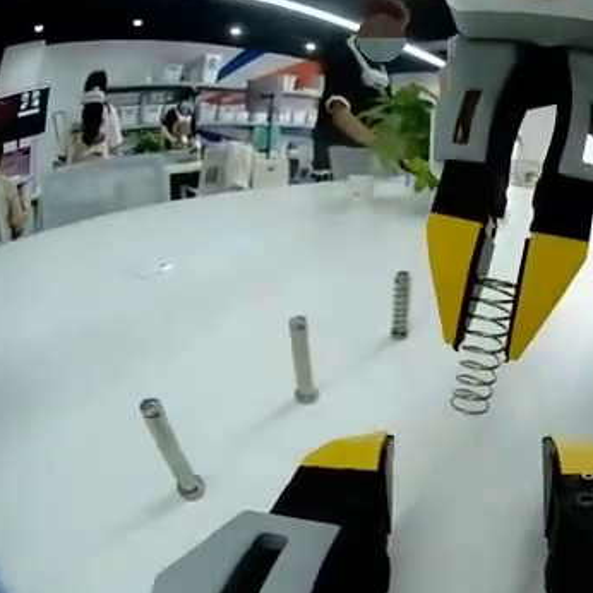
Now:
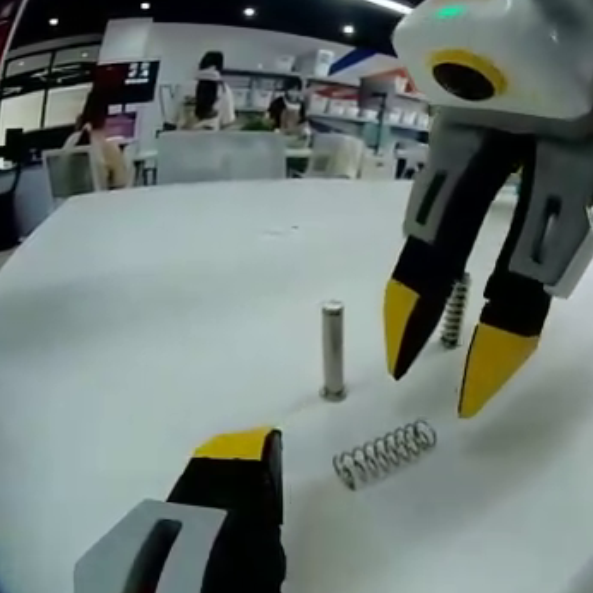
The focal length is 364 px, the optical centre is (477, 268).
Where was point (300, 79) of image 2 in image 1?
[192, 88]
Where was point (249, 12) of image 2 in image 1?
[138, 23]
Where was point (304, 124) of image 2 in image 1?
[195, 136]
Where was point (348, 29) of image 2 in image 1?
[236, 31]
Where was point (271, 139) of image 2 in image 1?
[153, 160]
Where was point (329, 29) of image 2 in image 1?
[218, 33]
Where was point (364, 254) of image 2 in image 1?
[230, 288]
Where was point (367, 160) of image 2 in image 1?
[259, 165]
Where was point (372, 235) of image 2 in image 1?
[242, 261]
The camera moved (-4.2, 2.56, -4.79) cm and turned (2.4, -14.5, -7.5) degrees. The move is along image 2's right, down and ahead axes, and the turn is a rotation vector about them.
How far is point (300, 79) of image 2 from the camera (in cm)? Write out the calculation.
Same point in image 1: (192, 88)
Lens distortion: too large to triangulate
Estimated depth ≈ 366.8 cm
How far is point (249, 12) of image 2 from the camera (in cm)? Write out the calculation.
Same point in image 1: (138, 23)
Lens distortion: too large to triangulate
Estimated depth ≈ 293.0 cm
